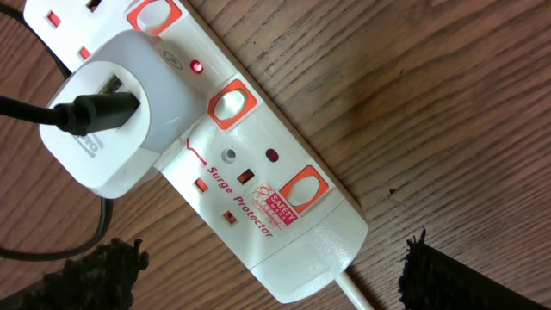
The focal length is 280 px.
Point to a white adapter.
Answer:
[110, 158]

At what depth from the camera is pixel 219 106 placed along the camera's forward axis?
0.134 meters

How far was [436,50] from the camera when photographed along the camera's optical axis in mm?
135

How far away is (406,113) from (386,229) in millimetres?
67

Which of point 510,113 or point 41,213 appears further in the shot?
point 41,213

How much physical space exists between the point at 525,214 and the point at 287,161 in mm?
129

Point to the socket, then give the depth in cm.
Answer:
(257, 172), 13.8 cm

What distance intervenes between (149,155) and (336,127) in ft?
0.308

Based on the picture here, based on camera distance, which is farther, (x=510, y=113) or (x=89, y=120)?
(x=510, y=113)

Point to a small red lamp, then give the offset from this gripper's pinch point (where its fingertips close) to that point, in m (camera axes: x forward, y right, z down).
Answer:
(197, 66), offset (0.036, -0.035, -0.076)

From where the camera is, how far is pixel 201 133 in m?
0.137

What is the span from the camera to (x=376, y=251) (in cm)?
16.5

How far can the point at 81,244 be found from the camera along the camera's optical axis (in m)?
0.201

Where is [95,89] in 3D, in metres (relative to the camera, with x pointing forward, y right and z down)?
(0.102, -0.066, -0.024)

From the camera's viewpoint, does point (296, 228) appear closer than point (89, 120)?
No

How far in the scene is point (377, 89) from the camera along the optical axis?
144 mm

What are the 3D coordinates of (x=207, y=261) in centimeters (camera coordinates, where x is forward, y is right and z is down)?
(18.7, -4.4, 7.2)

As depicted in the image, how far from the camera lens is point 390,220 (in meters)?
0.159

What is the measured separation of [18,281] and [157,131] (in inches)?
8.91

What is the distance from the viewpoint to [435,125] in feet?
0.469
